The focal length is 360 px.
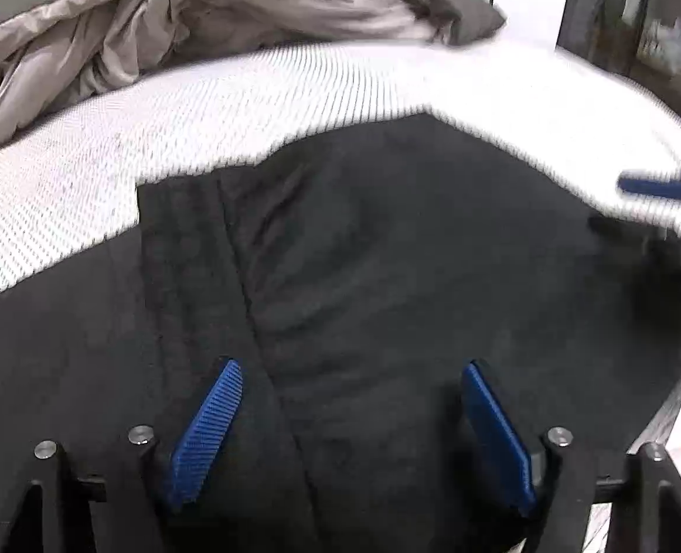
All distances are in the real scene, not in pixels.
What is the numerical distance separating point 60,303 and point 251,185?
5.85 inches

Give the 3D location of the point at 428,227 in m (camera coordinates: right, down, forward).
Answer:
(0.051, -0.029, 0.209)

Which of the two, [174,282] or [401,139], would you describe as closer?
[174,282]

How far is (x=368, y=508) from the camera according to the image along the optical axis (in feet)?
0.36

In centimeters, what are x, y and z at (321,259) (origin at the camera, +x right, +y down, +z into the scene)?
(-1.0, -0.9, 18.9)

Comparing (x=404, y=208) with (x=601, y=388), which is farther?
(x=404, y=208)

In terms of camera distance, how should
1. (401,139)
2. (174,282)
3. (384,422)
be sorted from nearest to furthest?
(384,422) < (174,282) < (401,139)

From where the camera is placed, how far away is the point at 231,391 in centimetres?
11.2

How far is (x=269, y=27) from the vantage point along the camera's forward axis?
578 mm

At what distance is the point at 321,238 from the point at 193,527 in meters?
0.16

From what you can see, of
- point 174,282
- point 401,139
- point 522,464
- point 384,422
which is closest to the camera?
point 522,464

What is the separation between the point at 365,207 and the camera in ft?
0.73

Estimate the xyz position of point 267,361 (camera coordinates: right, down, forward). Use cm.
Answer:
(-3.0, 3.5, 14.6)

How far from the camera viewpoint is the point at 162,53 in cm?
50.2

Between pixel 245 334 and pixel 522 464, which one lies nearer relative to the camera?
pixel 522 464

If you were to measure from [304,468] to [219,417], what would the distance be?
0.04 meters

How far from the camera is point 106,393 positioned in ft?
0.42

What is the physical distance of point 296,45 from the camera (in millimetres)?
643

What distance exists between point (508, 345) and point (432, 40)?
867 mm

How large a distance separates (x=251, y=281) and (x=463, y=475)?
0.13 meters

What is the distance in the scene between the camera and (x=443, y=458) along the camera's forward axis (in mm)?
119

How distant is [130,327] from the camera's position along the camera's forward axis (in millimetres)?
158

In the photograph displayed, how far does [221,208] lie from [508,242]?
175 mm
